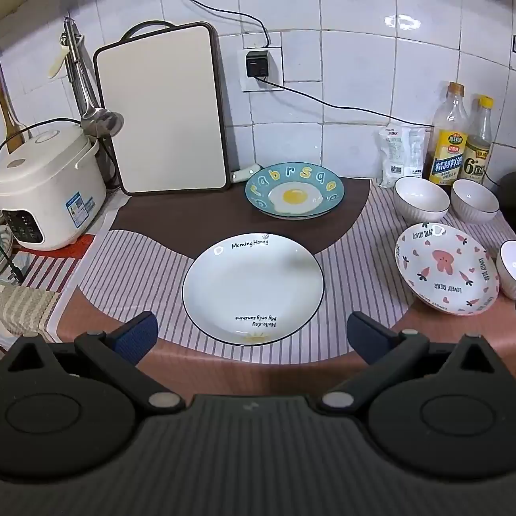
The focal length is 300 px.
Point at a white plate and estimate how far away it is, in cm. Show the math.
Location: (253, 288)
Endpoints: (181, 292), (323, 286)
Span in the image = √((323 - 181)² + (292 - 286)²) = 142 px
Physical span ≈ 21.1 cm
Depth = focal length × physical span / span in the image = 300 × 21.1 / 142 = 44.6 cm
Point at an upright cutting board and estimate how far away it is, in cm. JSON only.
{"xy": [162, 111], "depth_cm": 56.9}
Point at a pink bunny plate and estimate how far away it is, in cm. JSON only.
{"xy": [447, 268], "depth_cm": 43.4}
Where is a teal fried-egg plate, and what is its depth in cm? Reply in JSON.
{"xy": [294, 191], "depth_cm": 62.8}
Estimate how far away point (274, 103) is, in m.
0.576
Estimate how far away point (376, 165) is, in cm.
64.1
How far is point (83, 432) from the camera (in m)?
0.045
